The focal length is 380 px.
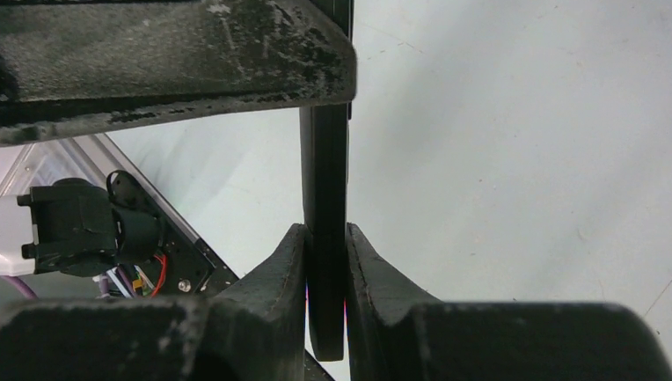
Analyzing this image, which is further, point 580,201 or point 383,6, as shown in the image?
point 383,6

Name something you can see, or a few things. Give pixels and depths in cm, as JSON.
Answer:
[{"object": "remote", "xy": [325, 170], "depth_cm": 10.4}]

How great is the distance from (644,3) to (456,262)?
0.892 ft

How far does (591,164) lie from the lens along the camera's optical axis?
319 mm

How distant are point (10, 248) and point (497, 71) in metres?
0.45

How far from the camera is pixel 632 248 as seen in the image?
0.30m

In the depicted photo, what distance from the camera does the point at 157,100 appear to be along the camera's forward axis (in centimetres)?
7.3

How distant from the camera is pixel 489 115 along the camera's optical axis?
1.159 feet

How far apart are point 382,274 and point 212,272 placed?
380 millimetres

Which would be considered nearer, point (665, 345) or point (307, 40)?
point (307, 40)

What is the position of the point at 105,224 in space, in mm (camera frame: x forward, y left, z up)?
(360, 224, -33)

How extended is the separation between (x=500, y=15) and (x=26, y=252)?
477mm

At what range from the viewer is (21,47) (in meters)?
0.07

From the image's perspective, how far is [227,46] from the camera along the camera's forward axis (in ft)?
0.24

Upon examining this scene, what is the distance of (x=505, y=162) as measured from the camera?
1.125ft

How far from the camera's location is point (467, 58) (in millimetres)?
368

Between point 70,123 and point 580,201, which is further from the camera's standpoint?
point 580,201

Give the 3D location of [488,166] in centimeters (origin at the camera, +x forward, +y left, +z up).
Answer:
(34.7, -13.9, 2.2)
